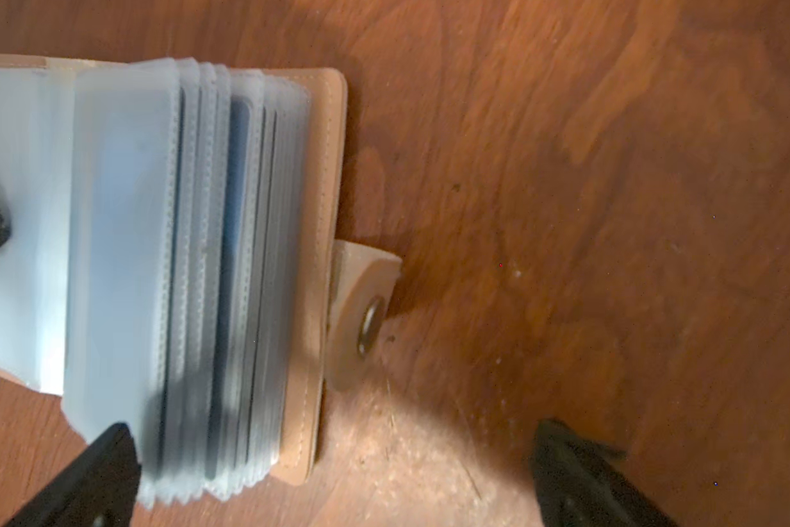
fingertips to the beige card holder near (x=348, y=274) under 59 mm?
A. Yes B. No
A
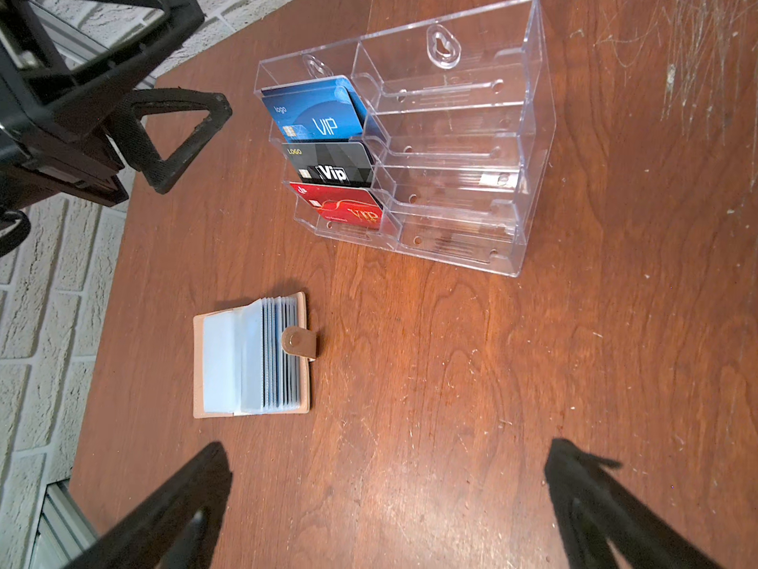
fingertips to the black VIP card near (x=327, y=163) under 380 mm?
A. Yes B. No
A
